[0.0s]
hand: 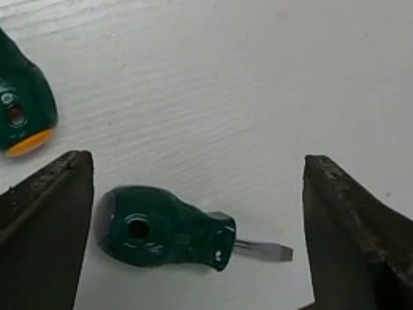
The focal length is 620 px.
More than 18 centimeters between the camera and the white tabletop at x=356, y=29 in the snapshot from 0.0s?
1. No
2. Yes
2. Yes
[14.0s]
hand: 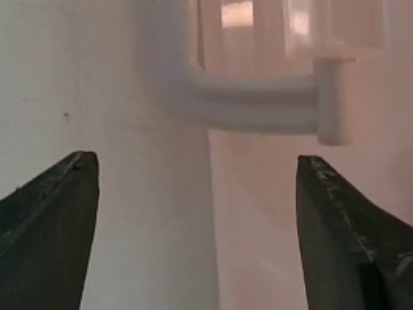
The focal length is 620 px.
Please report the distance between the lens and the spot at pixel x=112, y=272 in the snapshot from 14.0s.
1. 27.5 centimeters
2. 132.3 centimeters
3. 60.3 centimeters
1. 27.5 centimeters
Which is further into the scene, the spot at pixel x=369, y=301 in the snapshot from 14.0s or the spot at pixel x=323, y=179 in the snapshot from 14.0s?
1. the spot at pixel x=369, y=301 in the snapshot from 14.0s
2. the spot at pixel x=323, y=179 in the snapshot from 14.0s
2. the spot at pixel x=323, y=179 in the snapshot from 14.0s
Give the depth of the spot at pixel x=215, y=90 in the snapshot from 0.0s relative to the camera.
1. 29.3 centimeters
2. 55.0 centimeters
1. 29.3 centimeters
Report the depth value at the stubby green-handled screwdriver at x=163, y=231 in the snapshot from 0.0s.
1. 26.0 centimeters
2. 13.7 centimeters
1. 26.0 centimeters
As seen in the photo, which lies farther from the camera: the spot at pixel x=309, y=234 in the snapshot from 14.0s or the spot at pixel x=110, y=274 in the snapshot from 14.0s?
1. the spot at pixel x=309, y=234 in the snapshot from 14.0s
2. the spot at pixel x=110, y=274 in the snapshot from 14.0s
2. the spot at pixel x=110, y=274 in the snapshot from 14.0s
